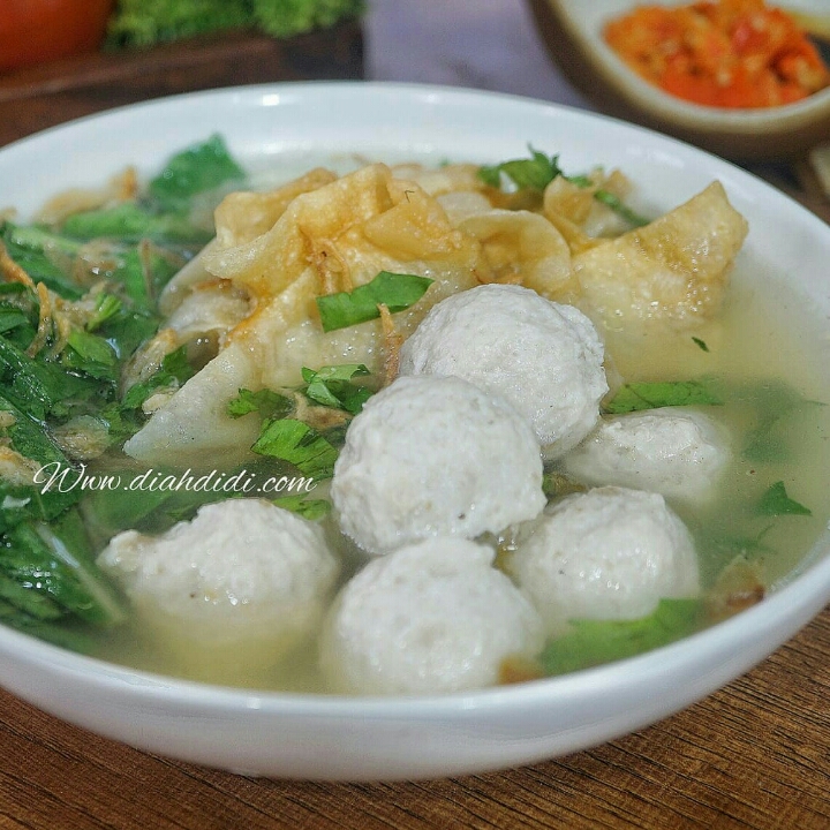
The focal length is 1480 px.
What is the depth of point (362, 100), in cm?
34.8
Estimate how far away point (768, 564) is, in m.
0.23
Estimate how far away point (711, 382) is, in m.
0.28
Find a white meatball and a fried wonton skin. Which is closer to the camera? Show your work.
White meatball: at (227, 582), depth ≈ 22.2 cm
Fried wonton skin: at (291, 286), depth ≈ 27.6 cm
Comparison: 22.2 < 27.6
Closer: white meatball
